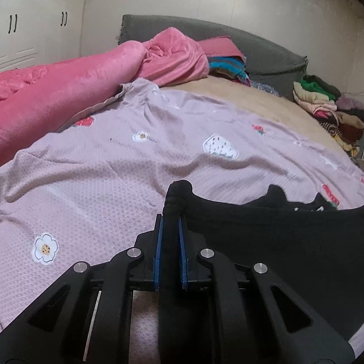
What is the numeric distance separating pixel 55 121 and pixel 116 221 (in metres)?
0.246

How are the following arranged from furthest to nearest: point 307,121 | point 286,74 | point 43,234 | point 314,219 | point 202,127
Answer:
point 286,74, point 307,121, point 202,127, point 314,219, point 43,234

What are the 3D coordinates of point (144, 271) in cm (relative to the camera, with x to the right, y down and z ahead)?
(-1.6, 4.1, 6.9)

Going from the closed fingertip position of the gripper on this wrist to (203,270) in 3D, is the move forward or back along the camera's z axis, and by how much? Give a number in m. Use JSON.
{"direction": "back", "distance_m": 0.060}

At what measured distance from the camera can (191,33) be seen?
1.295 m

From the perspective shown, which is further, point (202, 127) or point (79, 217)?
point (202, 127)

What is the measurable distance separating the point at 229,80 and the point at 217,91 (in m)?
0.691

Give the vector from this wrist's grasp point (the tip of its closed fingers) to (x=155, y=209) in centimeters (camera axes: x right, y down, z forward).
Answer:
(-1.7, -0.3, 4.6)

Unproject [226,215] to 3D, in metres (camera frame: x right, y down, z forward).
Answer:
(0.040, 0.030, 0.150)

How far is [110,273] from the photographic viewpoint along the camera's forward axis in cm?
6.2

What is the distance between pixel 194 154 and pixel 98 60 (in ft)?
1.367

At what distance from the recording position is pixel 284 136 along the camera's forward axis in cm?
45.6

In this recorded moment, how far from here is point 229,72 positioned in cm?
121.7

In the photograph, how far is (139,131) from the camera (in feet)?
1.039

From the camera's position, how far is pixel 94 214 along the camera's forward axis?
0.532ft

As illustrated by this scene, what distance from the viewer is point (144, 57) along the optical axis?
669 millimetres

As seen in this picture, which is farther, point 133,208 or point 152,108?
point 152,108

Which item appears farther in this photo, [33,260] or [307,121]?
[307,121]

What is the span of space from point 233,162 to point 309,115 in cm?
162.9

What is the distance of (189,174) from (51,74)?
1.511ft

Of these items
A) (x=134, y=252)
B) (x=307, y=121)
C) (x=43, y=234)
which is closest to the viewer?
(x=134, y=252)

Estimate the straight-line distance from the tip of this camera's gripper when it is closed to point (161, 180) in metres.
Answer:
0.072

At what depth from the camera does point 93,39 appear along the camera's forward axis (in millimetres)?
1494

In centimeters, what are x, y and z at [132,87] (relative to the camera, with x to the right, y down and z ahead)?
(-13.7, -27.1, 42.2)

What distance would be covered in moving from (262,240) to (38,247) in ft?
0.734

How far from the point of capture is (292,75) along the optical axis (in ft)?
4.421

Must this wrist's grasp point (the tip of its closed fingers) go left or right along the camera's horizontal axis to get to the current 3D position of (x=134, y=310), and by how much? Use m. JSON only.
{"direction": "left", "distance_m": 0.025}
